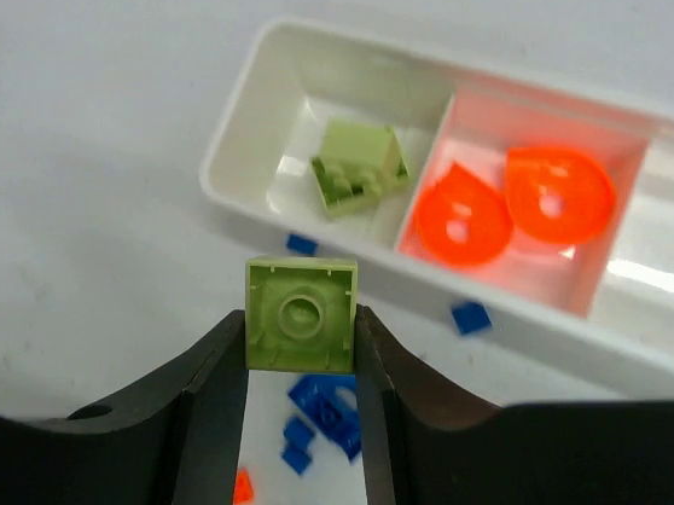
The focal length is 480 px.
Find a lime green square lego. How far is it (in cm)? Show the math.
Location: (301, 299)
Opposite edges: (298, 371), (302, 258)
Size in the image = sqrt((302 - 298)^2 + (371 - 258)^2) = 113 px
Actual size: about 3.4 cm
Depth = focal length * actual size / size in the image = 480 * 3.4 / 113 = 14.4 cm
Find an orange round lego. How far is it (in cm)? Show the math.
Location: (559, 192)
Opposite edges: (560, 149), (560, 243)
Size in the image = 243 - 149 = 94 px
Actual size: about 4.5 cm
Depth = focal length * actual size / size in the image = 480 * 4.5 / 94 = 23.0 cm
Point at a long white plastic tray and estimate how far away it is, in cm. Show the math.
Location: (610, 305)
Opposite edges: (443, 298), (520, 80)
Size in the image = sqrt((520 - 443)^2 + (298 - 80)^2) = 231 px
Actual size: about 11.2 cm
Depth = focal length * actual size / size in the image = 480 * 11.2 / 231 = 23.3 cm
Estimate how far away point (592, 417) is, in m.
0.033
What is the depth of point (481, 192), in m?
0.237
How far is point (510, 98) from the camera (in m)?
0.214
